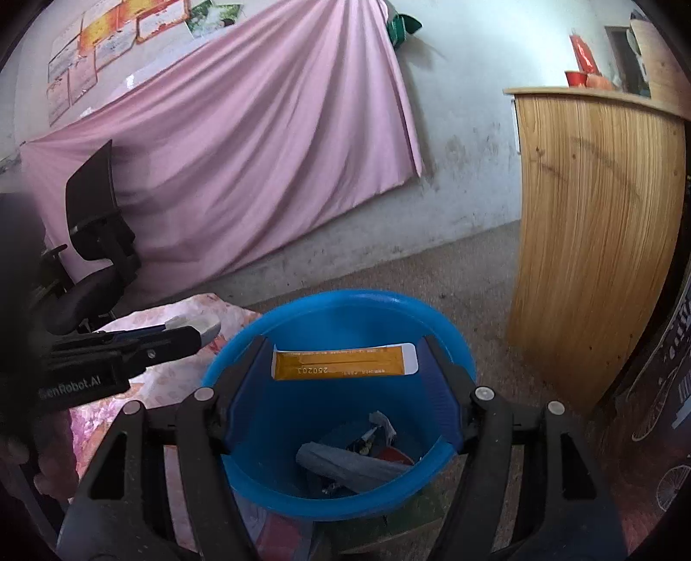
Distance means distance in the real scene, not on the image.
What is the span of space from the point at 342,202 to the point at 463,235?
0.725 metres

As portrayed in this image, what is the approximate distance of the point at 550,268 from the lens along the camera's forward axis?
463 millimetres

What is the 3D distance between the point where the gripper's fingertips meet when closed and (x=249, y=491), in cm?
13.6

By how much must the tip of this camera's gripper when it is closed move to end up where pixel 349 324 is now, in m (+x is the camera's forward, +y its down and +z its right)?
(0.212, 0.029, 0.011)

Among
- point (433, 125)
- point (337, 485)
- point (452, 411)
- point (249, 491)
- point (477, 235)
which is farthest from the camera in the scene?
point (477, 235)

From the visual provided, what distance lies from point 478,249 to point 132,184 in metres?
1.642

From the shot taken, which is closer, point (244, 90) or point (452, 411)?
point (452, 411)

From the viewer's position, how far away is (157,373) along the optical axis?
21.8cm

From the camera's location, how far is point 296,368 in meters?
0.111

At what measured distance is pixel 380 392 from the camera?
38.7 centimetres

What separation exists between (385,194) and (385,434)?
100.5 cm

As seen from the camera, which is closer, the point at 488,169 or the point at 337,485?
the point at 337,485

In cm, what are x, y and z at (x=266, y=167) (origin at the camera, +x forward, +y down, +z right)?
(95.1, -41.8, -28.8)

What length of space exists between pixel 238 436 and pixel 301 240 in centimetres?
112.6

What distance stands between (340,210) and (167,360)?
39.98 inches

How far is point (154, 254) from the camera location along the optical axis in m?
0.944

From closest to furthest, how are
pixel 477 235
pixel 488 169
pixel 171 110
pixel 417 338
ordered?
pixel 417 338 < pixel 171 110 < pixel 488 169 < pixel 477 235

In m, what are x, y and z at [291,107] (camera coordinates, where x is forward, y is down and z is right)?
(0.872, -0.649, -0.189)

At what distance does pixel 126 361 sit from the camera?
0.280ft

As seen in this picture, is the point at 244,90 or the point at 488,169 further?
the point at 488,169

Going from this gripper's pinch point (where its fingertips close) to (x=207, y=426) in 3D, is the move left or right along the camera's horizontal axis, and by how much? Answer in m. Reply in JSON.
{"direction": "left", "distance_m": 0.039}

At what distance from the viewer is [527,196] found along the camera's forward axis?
18.51 inches

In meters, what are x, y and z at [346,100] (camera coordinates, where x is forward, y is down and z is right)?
(0.871, -0.677, 0.024)

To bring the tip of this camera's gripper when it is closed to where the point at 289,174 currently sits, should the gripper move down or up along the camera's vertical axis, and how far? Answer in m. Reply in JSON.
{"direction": "up", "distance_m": 0.420}

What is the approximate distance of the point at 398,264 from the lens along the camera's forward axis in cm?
126.1

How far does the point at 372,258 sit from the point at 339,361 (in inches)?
46.62

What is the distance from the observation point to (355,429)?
407mm
